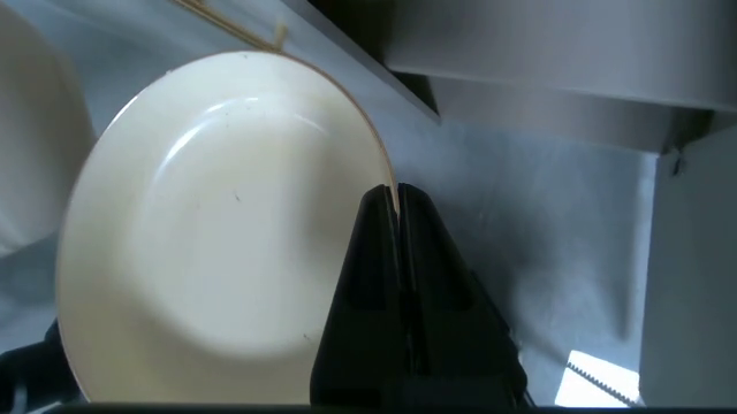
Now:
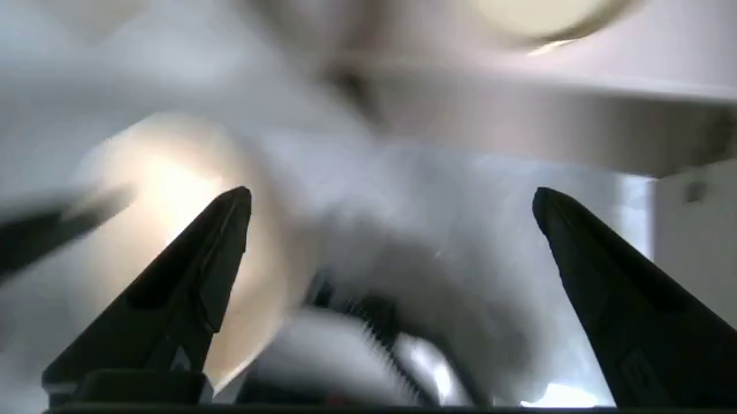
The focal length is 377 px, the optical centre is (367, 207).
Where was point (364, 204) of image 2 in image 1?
[420, 172]
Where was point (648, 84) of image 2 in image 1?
[610, 95]
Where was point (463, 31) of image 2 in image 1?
[487, 55]
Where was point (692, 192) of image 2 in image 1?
[676, 167]
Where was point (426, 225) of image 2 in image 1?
[471, 191]
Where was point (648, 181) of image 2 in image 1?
[656, 157]
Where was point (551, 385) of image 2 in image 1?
[569, 323]
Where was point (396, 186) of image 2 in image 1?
[447, 158]
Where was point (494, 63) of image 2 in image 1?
[507, 79]
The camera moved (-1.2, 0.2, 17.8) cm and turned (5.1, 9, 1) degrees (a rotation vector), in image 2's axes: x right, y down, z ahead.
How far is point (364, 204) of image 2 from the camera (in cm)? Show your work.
Match in image 1: (420, 172)
Lens distortion: small
With the camera's turn undone = (420, 172) rotated by (-5.1, -9, -1) degrees = (360, 206)
Shift in x = 360 - 364 = -4 px, too small to triangulate
Estimated depth: about 76.9 cm
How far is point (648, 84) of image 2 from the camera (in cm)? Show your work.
Match in image 1: (610, 95)
Lens distortion: small
With the camera's turn undone = (610, 95) rotated by (-5.1, -9, -1) degrees = (528, 135)
Shift in x = 528 - 648 = -120 px
Pixels from centre = 528 - 367 = 161 px
Depth = (focal length * move right - pixels from centre * move ahead) / shift = (377 * (-1.2) - 161 * 17.8) / (-120) = (-452.4 - 2865.8) / (-120) = -3318.2 / (-120) = 27.7 cm
